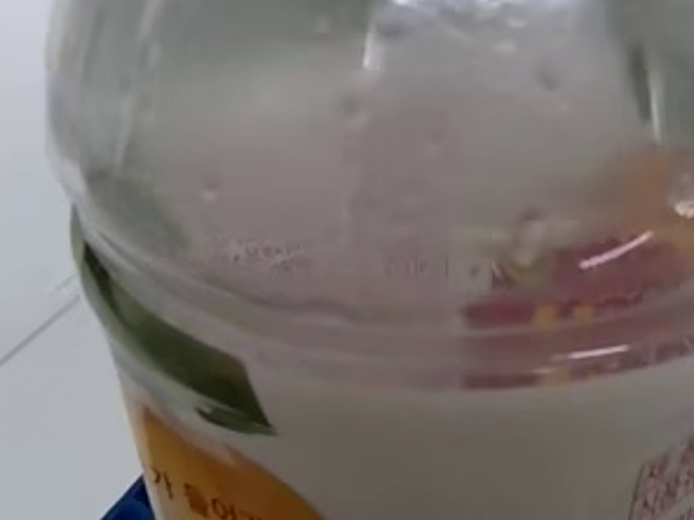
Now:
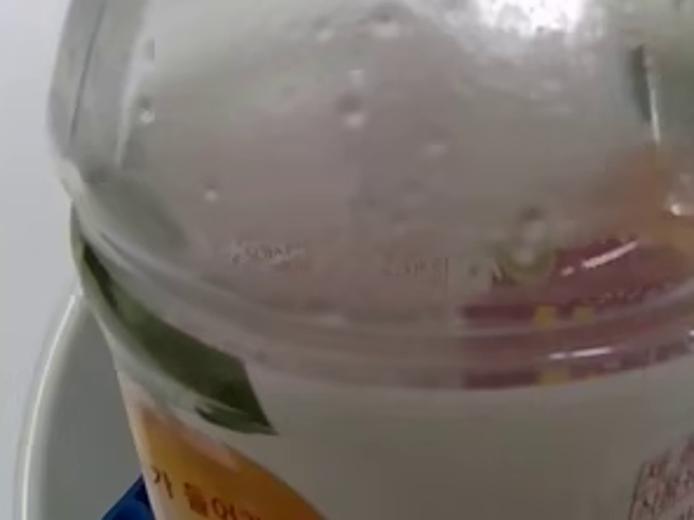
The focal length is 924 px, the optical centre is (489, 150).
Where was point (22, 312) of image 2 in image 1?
[14, 112]
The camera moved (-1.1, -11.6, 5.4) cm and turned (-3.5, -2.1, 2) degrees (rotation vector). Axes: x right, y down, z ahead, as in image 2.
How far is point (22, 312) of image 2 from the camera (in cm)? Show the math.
Same point in image 1: (14, 112)
Lens distortion: small
Corrected for the turn = (14, 112) rotated by (3.5, 2.1, -2) degrees = (52, 72)
Shift in y = 72 - 312 = -240 px
Pixels from centre = 72 - 150 = -78 px
Depth = (focal length · move down - pixels from centre · move ahead) / shift = (924 · (-11.6) - (-78) · 5.4) / (-240) = (-10718.4 - (-421.2)) / (-240) = -10297.2 / (-240) = 42.9 cm
